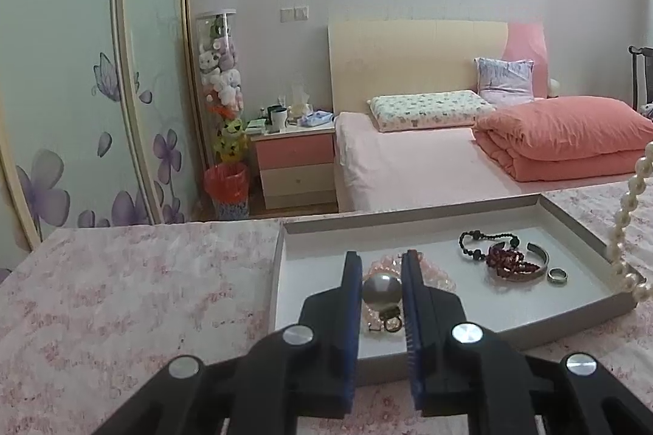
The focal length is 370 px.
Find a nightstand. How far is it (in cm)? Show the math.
Location: (297, 158)
Opposite edges: (292, 125), (301, 206)
Apparent size = sqrt((301 - 292)**2 + (206 - 125)**2) = 81 px
Physical size ~ 47.6 cm
Depth = focal length * physical size / apparent size = 370 * 47.6 / 81 = 217.4 cm
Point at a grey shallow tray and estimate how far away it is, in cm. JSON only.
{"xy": [368, 235], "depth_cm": 42.1}
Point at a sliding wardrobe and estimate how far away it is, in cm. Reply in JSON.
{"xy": [90, 128], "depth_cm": 103.5}
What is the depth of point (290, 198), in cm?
211.8
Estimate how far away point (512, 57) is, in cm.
232.8
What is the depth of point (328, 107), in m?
2.333
